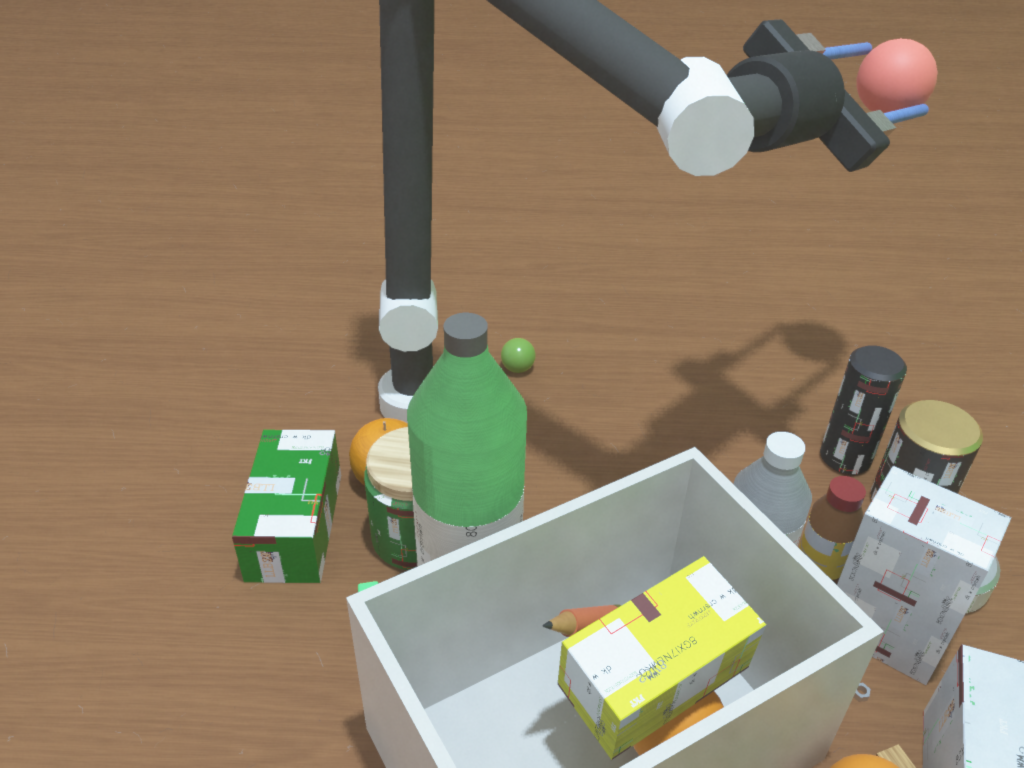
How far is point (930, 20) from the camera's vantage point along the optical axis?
1.996 metres

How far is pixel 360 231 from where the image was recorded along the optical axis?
131.8 centimetres

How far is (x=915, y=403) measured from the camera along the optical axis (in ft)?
2.942

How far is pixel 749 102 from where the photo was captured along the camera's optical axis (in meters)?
0.647

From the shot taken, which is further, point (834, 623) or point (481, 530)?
point (481, 530)

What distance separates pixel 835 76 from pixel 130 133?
1.205m

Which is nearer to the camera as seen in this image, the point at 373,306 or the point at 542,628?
the point at 542,628

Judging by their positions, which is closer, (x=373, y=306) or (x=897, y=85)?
(x=897, y=85)

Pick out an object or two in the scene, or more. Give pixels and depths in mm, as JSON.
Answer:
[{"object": "ball", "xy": [896, 76], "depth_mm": 814}]

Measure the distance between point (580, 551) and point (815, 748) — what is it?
0.227m

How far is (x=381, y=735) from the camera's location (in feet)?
2.292

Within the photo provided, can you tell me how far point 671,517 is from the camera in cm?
78.8

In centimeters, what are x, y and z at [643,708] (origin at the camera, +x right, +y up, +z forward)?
(8.7, -21.4, 62.3)

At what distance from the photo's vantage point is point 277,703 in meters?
0.768

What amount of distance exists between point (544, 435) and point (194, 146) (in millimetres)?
845

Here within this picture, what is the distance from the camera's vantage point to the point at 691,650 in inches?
25.43

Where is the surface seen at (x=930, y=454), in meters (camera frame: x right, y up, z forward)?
(0.379, -0.064, 0.857)

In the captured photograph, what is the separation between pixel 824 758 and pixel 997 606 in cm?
24.4
